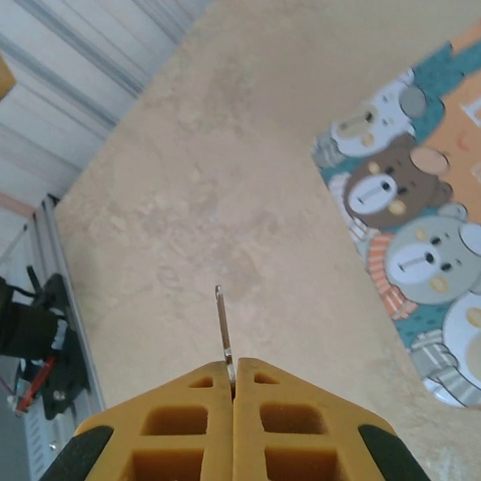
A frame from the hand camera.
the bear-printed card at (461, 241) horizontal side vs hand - Right
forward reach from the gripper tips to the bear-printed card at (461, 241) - 3.6 inches
